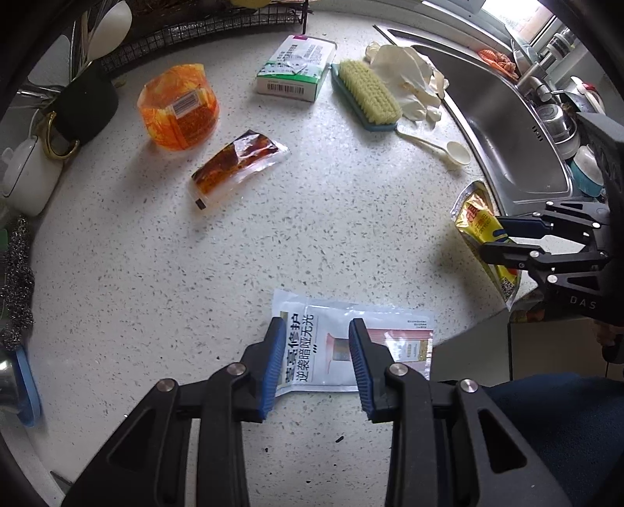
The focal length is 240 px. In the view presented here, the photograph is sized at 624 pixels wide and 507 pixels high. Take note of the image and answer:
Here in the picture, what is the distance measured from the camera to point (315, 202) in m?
0.157

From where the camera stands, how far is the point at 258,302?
139mm

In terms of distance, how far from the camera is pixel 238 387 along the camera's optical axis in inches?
2.64

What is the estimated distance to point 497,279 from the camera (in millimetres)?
146

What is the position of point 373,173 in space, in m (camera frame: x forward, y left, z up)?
(0.168, -0.044, 0.066)

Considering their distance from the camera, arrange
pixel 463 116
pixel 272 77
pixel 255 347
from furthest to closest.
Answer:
pixel 463 116 > pixel 272 77 > pixel 255 347

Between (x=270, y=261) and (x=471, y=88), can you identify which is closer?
(x=270, y=261)

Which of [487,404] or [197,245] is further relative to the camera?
[197,245]

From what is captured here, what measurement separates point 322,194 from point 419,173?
0.087 metres

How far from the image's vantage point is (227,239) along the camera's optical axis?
0.144 meters

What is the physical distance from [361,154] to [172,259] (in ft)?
0.515

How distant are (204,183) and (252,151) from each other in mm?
39

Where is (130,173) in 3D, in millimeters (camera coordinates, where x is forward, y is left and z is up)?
(144, 153, 73)

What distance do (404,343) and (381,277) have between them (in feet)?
0.156

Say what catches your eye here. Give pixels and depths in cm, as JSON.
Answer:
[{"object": "scrub brush", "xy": [369, 95], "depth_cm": 15.9}, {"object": "orange plastic wrapper", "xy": [179, 107], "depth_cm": 11.2}, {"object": "white-and-pink shampoo sachet", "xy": [403, 346], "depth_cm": 14.4}, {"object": "green-and-white box", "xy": [295, 74], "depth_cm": 15.5}, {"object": "brown sauce sachet", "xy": [238, 166], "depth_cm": 14.0}]

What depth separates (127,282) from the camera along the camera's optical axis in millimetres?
129

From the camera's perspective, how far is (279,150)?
15.6cm

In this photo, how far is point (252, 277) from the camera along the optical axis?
142mm
